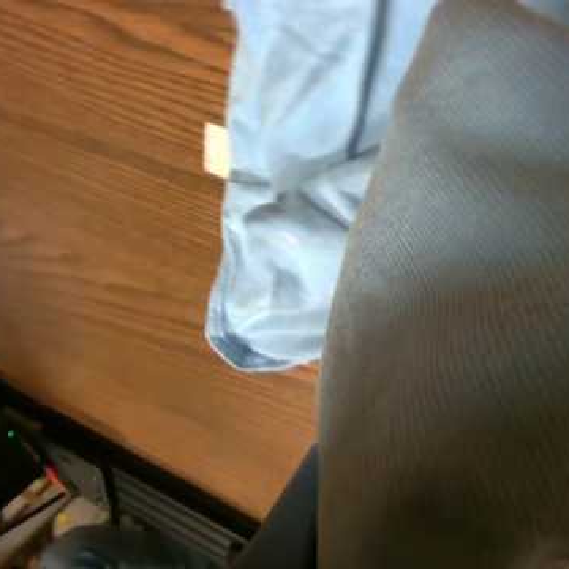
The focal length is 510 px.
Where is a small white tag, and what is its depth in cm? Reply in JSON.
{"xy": [218, 149], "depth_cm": 26.0}
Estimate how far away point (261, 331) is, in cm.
25.1
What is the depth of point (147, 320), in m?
0.355
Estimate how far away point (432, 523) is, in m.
0.062
